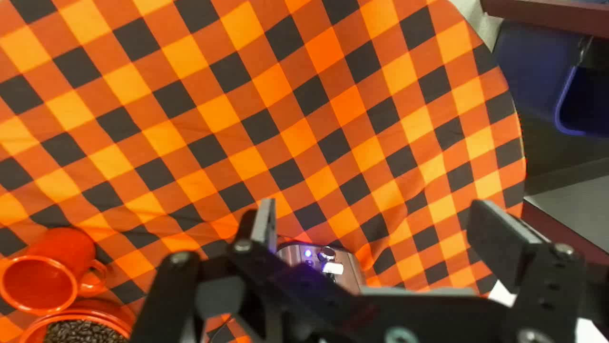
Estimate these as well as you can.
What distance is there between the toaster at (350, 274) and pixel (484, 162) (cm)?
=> 26.3 centimeters
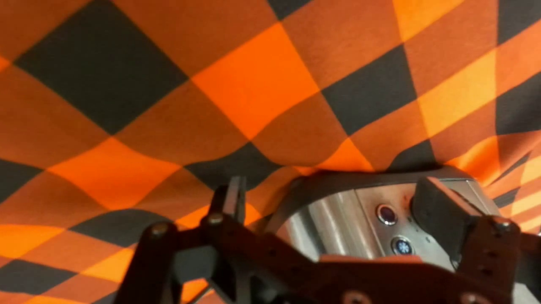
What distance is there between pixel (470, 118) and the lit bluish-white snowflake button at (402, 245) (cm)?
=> 8.0 centimeters
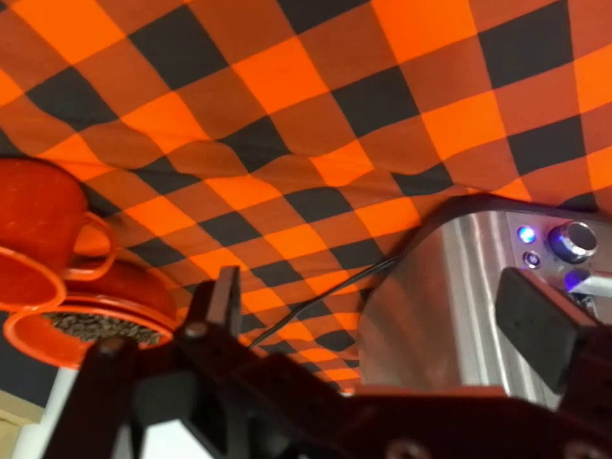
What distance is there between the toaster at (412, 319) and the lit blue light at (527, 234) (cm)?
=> 9.6 centimeters
